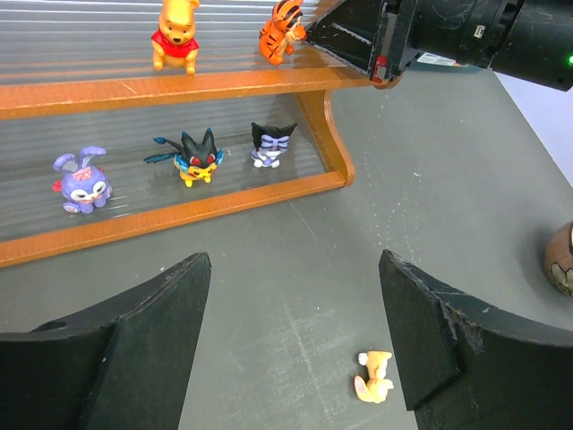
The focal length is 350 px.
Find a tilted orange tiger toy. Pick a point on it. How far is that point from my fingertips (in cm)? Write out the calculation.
Where the fingertips would meet: pixel (293, 260), depth ≈ 14.9 cm
Tilted orange tiger toy: pixel (280, 30), depth ≈ 26.3 cm
Ahead = object depth − fingertip depth = 26.3 − 14.9 = 11.4 cm
Right of the fingertips ≈ -0.9 cm
Down from the fingertips ≈ -15.9 cm
Distance = √(ahead² + right² + down²) = √(11.4² + (-0.9)² + (-15.9)²) = 19.6 cm
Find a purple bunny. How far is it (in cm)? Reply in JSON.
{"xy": [81, 183], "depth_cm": 28.5}
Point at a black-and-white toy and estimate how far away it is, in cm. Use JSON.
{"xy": [271, 143], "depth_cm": 36.5}
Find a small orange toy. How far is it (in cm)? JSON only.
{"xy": [373, 375], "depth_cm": 35.5}
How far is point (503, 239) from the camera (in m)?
0.52
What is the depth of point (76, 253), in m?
0.33
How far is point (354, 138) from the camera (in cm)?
49.8
